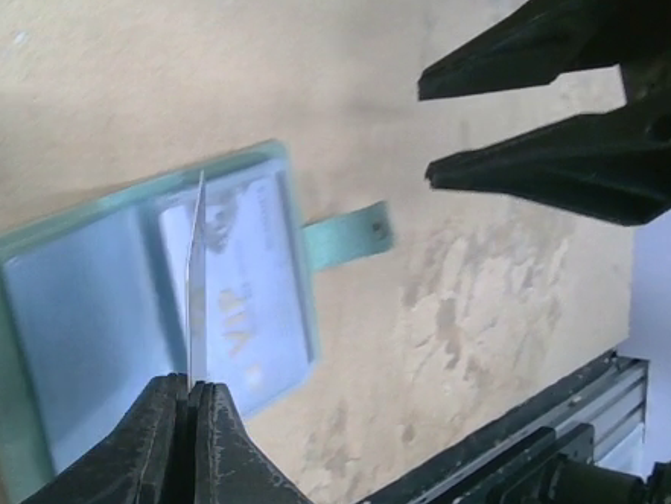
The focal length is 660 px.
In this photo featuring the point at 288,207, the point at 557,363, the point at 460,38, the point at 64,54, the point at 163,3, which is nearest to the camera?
the point at 64,54

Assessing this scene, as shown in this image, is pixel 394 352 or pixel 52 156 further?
pixel 394 352

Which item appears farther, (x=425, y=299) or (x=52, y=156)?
(x=425, y=299)

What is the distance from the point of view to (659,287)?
779 mm

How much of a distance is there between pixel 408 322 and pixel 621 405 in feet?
1.461

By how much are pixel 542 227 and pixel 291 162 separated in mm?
300

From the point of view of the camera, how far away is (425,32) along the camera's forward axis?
0.379 metres

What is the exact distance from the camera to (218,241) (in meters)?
0.238

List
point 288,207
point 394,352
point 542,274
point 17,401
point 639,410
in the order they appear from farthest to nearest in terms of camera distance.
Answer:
point 639,410 → point 542,274 → point 394,352 → point 288,207 → point 17,401

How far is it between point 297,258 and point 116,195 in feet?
0.291

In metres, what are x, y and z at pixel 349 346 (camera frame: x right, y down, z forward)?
(0.005, 0.048, 0.337)

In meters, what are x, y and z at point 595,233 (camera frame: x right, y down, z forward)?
(0.229, -0.015, 0.639)

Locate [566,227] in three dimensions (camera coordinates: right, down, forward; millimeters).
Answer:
(186, -19, 580)

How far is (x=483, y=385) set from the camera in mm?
471

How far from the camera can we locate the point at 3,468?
0.596 feet

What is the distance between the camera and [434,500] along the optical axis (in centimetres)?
42.2

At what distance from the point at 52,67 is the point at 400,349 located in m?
0.246

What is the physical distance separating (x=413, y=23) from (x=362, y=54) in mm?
53

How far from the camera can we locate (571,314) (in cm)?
60.5

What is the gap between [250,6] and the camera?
26.9 cm

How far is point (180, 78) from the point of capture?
240 millimetres

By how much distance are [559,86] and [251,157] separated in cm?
35.7

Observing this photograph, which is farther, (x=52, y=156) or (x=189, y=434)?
(x=52, y=156)
